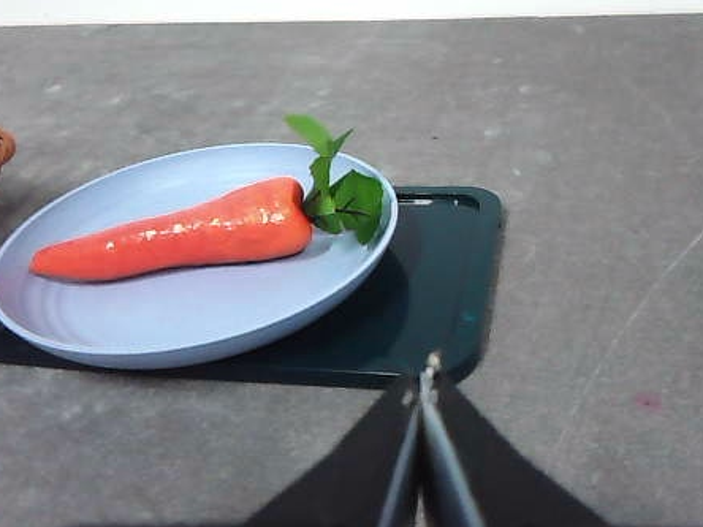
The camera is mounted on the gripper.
Pixel 273,461 is how far from pixel 282,383? Report lengths in metres. A rough figure will do. Answer in a sentence.
The Euclidean distance from pixel 282,383 to pixel 273,461 measures 0.04m.
am i right that pixel 273,461 is further from camera than pixel 545,510
Answer yes or no.
yes
Give the depth of pixel 654,491 relative to the camera. Report lengths in metres. A rough figure will do. Answer in a sentence.
Seen from the camera, pixel 654,491 lies at a depth of 0.25m.
From this vantage point, how far off is pixel 585,329? Report lengths in metres. A rough figure will do. Answer in a sentence.
From where the picture was taken, pixel 585,329 is about 0.32m away.
Taking 0.7m as the threshold, is pixel 702,201 beyond it from the camera? Answer yes or no.
no
